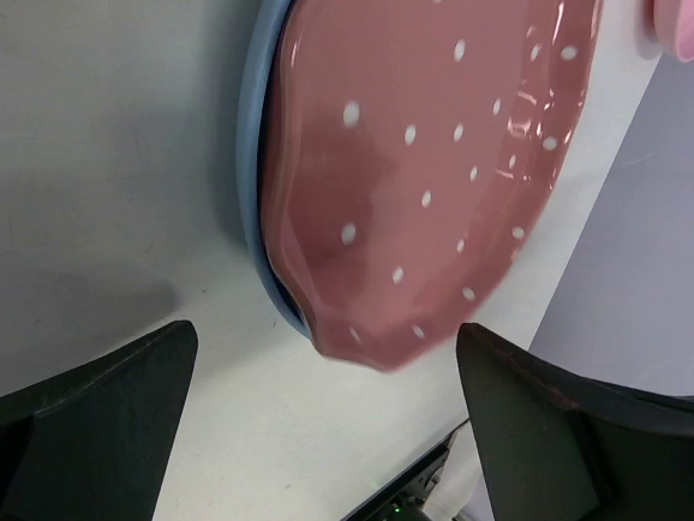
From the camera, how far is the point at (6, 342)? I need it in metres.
From where the picture was taken, the point at (6, 342) is about 0.120 m away.
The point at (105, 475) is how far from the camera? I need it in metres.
The point at (105, 475) is at a depth of 0.091 m.
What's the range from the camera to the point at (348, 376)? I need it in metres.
In this image, the depth of the point at (348, 376) is roughly 0.264 m.
